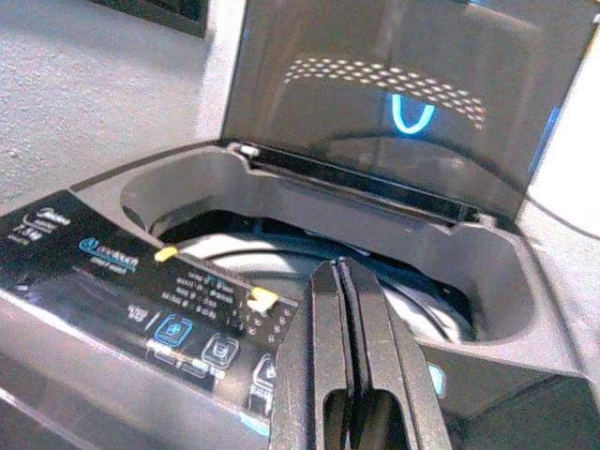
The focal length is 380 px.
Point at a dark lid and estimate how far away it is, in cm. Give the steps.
Pixel: (432, 96)
Edges: (246, 22), (559, 111)
Span in the image = sqrt((559 - 246)^2 + (111 - 22)^2) = 325 px
True span: about 40.5 cm
Distance from the camera = focal length * true span / span in the image = 380 * 40.5 / 325 = 47.4 cm
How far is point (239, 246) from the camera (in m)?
0.543
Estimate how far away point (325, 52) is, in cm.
49.4
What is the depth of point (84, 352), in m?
0.202
